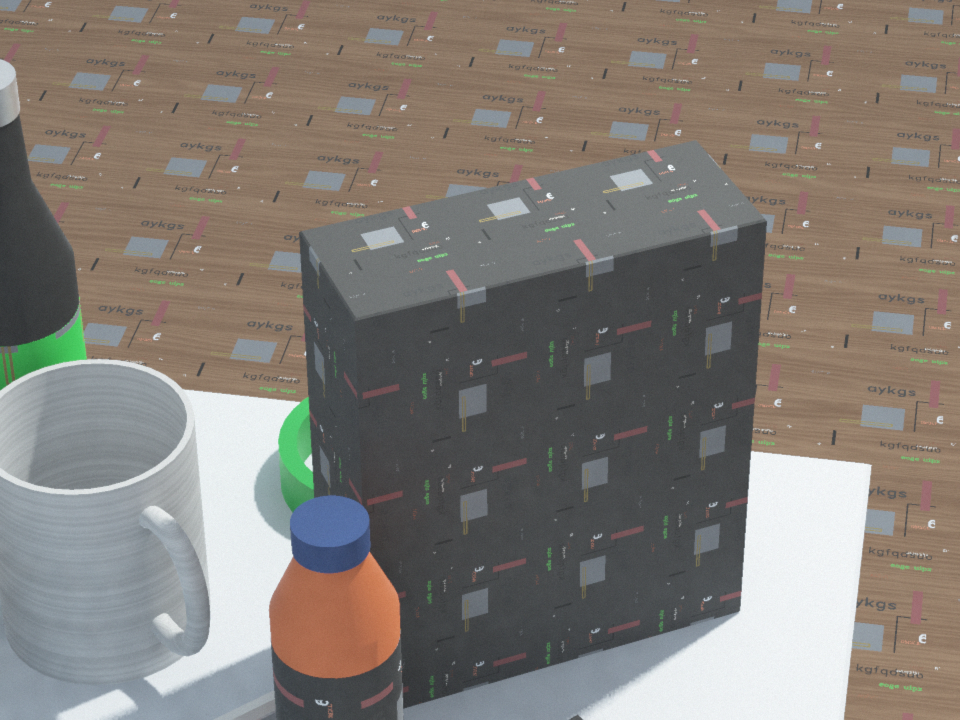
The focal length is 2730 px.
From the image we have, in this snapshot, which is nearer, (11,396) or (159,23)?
(11,396)

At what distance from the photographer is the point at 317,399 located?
1104mm

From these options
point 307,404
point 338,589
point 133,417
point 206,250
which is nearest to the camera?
point 338,589

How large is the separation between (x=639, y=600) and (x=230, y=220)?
182.2 centimetres

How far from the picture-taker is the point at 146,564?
44.59 inches

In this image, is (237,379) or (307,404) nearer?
(307,404)

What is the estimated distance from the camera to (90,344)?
276.4 centimetres

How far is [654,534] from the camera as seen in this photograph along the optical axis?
3.766ft

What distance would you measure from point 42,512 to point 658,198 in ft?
0.917

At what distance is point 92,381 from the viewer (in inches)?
46.24

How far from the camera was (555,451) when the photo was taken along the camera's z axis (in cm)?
109.9

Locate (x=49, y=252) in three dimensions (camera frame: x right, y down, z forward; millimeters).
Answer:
(-182, -46, 1156)

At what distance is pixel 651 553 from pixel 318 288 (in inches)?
7.78

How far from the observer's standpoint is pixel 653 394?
110.1cm

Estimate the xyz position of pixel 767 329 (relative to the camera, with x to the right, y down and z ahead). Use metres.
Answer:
(0.292, -0.031, 2.776)

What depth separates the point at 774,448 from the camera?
103.26 inches

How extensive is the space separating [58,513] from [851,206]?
6.389 feet
